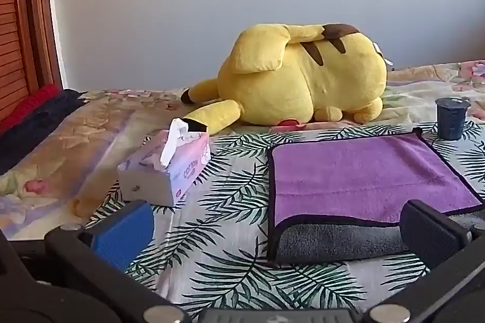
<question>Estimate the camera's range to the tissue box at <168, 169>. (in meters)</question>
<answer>0.491 m</answer>
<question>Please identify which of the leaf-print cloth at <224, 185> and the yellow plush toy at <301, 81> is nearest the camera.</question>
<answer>the leaf-print cloth</answer>
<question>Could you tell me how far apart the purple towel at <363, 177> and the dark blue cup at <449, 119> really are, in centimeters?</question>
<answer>23.1 cm</answer>
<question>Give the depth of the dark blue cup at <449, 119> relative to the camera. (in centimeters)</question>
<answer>65.2 cm</answer>
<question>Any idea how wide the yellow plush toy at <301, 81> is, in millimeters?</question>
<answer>225 mm</answer>
